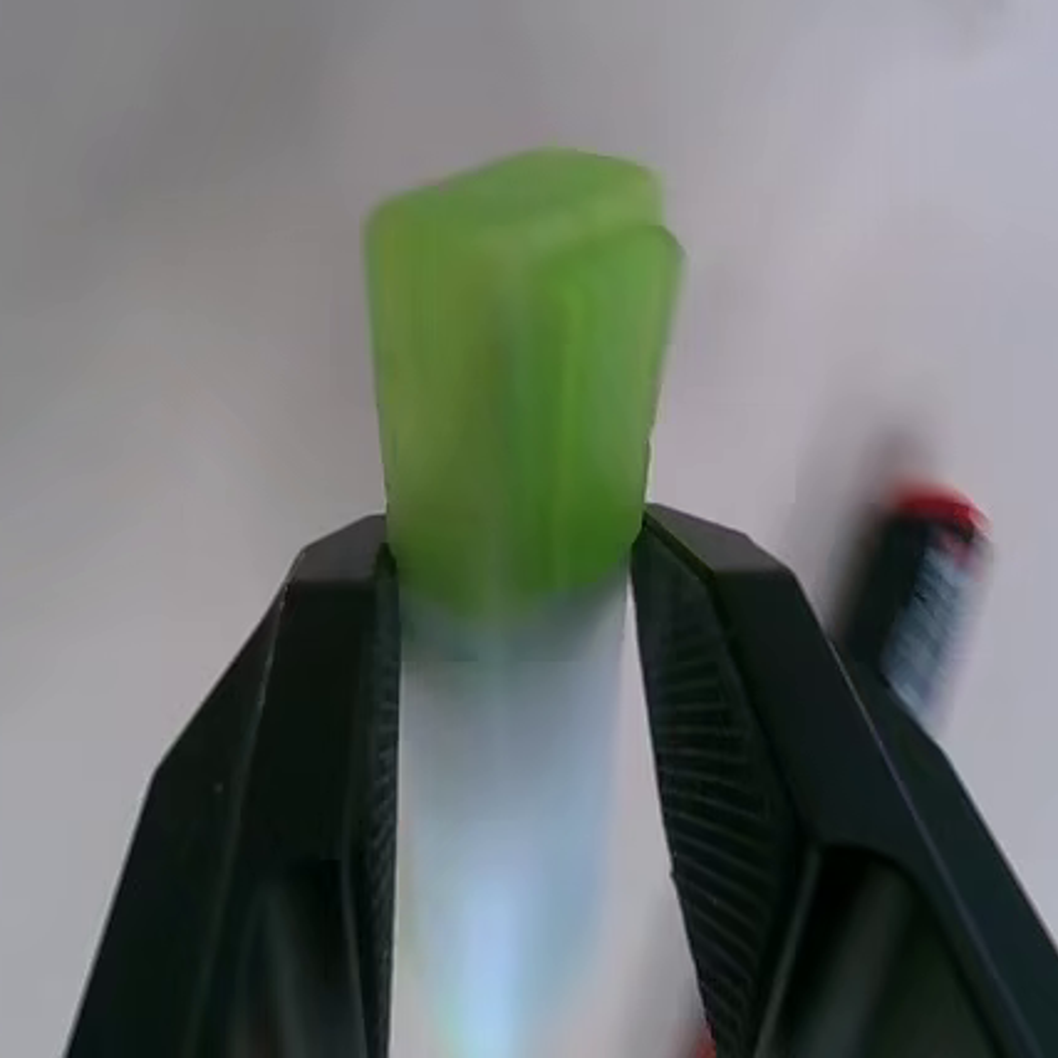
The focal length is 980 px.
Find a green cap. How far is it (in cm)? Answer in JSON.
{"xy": [524, 271], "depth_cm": 7.0}
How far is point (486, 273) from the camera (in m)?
0.070
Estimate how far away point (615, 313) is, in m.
0.075
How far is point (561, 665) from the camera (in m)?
0.091
